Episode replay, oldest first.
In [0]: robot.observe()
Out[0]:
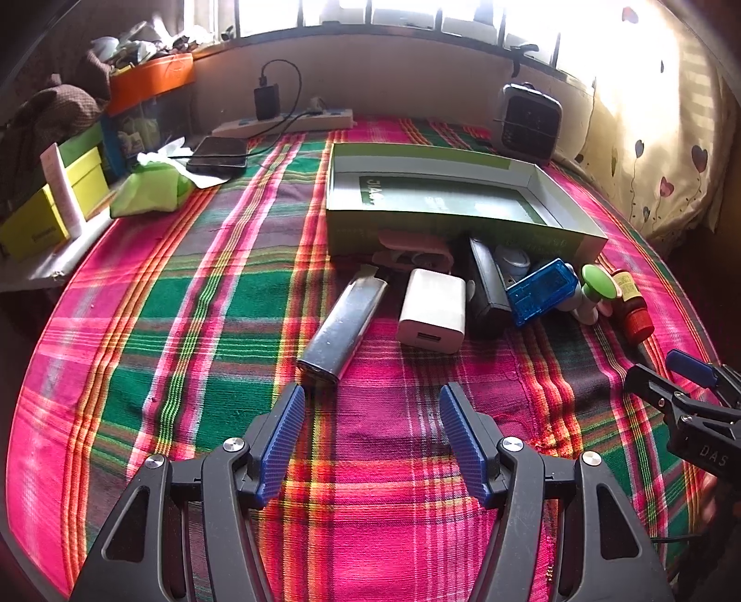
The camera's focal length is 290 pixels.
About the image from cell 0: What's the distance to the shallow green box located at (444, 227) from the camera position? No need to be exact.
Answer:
around 172 millimeters
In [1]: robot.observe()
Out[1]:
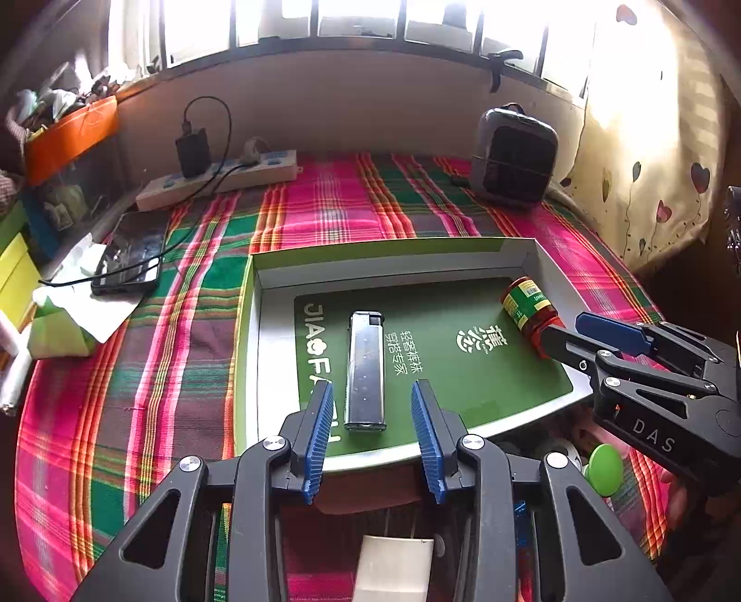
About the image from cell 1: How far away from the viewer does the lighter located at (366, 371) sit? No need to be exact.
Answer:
around 161 millimeters
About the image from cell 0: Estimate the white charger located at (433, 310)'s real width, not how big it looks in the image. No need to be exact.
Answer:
around 32 millimeters
